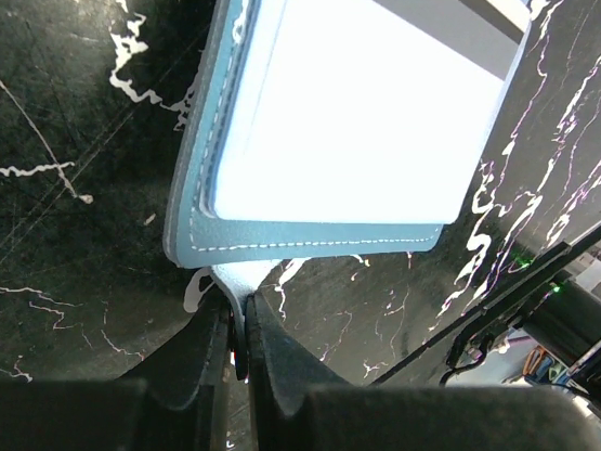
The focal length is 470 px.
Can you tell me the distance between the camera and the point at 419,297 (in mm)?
271

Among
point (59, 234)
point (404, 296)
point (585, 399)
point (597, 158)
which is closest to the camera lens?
point (59, 234)

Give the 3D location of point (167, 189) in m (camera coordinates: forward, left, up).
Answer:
(0.107, 0.031, 0.008)

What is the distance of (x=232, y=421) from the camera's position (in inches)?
8.39

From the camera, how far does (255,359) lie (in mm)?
89

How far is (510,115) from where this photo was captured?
0.195m

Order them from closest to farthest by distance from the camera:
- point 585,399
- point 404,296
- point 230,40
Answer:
point 230,40
point 404,296
point 585,399

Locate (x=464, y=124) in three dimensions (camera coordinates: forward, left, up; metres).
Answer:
(0.133, -0.044, 0.027)

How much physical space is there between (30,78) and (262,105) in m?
0.039

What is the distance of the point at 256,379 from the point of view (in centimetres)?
7.9

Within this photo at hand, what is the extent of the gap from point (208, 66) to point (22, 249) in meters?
0.055

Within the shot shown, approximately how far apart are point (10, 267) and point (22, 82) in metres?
0.040

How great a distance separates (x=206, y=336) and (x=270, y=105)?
5.0cm

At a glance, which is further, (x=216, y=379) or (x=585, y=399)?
(x=585, y=399)

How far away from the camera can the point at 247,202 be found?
0.290 ft

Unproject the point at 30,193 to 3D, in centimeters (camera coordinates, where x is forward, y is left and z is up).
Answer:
(8.5, 5.2, 0.6)

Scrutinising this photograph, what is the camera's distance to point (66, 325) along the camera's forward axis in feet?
0.370

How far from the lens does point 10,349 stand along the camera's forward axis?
105mm

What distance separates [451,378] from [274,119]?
45.7 cm

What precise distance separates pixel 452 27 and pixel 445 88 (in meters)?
0.014

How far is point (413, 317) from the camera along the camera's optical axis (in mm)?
288

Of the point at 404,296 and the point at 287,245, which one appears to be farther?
the point at 404,296

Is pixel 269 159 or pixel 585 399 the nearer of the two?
pixel 269 159
